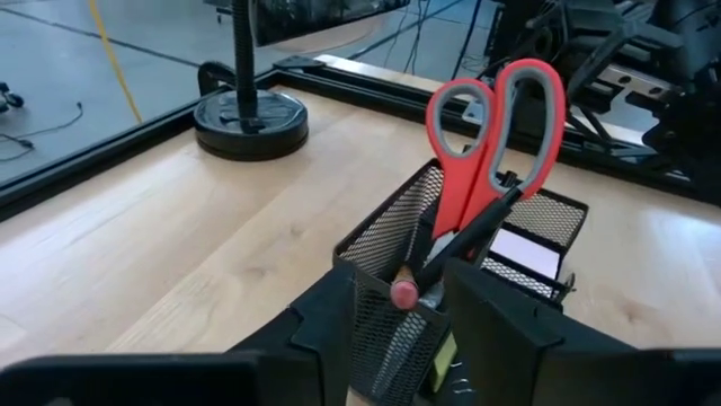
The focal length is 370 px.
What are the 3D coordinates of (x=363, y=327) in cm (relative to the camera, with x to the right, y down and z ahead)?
(0.0, 5.9, 17.9)

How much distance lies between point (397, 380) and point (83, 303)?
20.7cm

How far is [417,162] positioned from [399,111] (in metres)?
0.119

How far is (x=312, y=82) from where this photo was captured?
53.4 centimetres

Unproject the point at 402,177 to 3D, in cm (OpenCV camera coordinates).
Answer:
(4.1, -3.1, 38.7)

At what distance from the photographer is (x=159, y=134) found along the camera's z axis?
39.3 cm

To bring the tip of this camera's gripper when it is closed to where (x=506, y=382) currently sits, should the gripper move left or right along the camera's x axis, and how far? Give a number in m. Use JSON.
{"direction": "right", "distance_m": 0.018}

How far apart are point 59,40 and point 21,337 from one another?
12.916 feet

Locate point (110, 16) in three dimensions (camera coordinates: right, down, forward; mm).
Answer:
(-2560, -1928, 3656)

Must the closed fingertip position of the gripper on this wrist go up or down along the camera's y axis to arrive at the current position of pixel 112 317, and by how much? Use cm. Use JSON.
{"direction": "down", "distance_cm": 5.1}

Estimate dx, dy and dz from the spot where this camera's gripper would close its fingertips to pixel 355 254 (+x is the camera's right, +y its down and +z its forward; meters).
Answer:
(-0.014, 0.004, 0.068)

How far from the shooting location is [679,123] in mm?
221

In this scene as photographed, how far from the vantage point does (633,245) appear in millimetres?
335

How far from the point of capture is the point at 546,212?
308mm

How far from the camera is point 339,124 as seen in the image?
46.9cm

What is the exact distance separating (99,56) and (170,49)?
533mm

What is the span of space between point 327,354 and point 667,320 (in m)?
0.315

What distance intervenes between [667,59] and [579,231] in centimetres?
17.3

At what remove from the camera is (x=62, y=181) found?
0.317 meters

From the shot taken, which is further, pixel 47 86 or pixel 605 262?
pixel 47 86

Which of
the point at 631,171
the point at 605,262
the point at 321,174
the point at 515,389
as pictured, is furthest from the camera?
the point at 631,171

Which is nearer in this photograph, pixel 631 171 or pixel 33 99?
pixel 631 171

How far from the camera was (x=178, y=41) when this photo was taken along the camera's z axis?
329.7cm

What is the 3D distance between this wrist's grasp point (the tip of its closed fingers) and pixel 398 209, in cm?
9.6

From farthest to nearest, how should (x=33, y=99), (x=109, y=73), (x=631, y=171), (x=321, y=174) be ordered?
(x=109, y=73) > (x=33, y=99) > (x=631, y=171) > (x=321, y=174)

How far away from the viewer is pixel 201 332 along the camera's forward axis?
0.746ft

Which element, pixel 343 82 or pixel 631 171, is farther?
pixel 343 82
